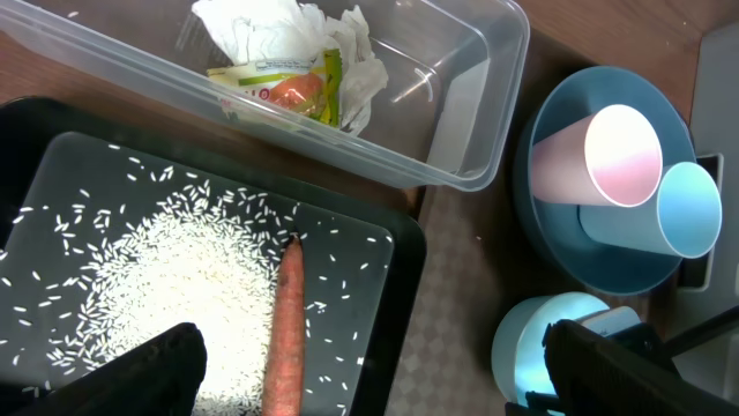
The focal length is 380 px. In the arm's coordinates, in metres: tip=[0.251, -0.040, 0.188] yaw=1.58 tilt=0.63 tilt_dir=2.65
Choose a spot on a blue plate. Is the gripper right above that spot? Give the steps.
Blue plate: pixel (619, 270)
Going straight down, the gripper lands at: (286, 276)
Gap right in the picture ≈ 0.298 m
Gap up in the picture ≈ -0.001 m
Picture right, in the arm's axes = (cos(yaw), sin(yaw)) = (cos(1.58), sin(1.58)) = (-0.009, 1.000)
Picture up, in the arm's axes = (-sin(yaw), cos(yaw)) = (-1.000, -0.009)
Move = gap right * picture right + gap up * picture up = 0.298 * (-0.009, 1.000) + (-0.001) * (-1.000, -0.009) = (-0.002, 0.298) m
Goal = tip + move = (0.251, -0.040) + (-0.002, 0.298) = (0.249, 0.258) m
Distance to move = sqrt((-0.002)^2 + 0.298^2) = 0.298 m
Lined up (within 0.02 m)? 0.298 >= 0.02, so no
